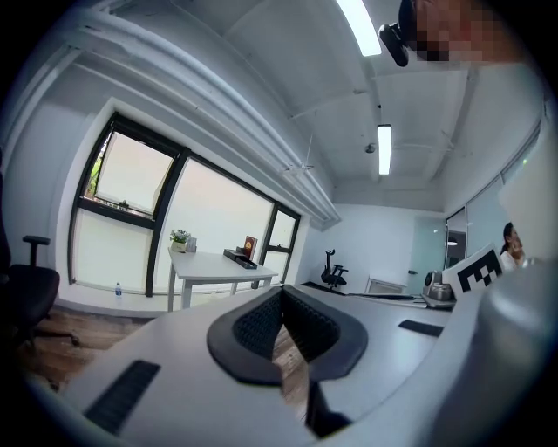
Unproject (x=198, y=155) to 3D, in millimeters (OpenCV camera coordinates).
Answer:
(-956, -788, 1304)

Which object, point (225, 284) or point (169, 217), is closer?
point (169, 217)

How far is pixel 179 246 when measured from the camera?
0.955 metres

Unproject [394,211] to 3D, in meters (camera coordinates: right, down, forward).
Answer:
(2.858, -0.283, 2.682)

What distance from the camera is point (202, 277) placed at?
675mm

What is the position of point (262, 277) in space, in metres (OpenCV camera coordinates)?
(-0.149, 0.471, 1.092)

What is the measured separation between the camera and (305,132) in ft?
7.459

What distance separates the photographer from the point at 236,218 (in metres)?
1.912

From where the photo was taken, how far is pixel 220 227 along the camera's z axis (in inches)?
67.64

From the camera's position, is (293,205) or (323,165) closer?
(293,205)

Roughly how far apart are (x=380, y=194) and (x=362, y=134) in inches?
68.24

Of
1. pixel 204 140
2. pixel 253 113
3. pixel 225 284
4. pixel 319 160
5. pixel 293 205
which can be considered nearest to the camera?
pixel 253 113

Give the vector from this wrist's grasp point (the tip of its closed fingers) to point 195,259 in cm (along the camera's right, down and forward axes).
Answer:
(-67.8, 23.9, 81.6)

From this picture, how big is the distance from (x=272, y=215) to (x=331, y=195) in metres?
2.179

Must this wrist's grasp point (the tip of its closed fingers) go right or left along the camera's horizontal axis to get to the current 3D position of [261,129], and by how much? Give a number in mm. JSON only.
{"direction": "left", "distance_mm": 179}

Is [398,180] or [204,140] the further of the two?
[398,180]

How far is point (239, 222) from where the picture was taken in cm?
195.5

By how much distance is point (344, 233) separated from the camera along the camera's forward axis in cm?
331.9

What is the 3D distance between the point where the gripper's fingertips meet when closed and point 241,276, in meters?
0.914

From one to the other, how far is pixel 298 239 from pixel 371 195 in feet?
7.722

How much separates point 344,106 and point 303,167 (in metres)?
1.420

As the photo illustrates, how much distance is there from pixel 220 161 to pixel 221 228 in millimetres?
882

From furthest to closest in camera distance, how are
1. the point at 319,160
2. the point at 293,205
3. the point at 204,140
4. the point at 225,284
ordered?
1. the point at 319,160
2. the point at 293,205
3. the point at 225,284
4. the point at 204,140

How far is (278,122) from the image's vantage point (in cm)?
168.5

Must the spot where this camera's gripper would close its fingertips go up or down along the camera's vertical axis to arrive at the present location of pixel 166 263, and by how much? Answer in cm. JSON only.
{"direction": "down", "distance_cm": 40.8}

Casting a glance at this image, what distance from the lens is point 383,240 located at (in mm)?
2710

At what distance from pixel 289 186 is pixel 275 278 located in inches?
78.67
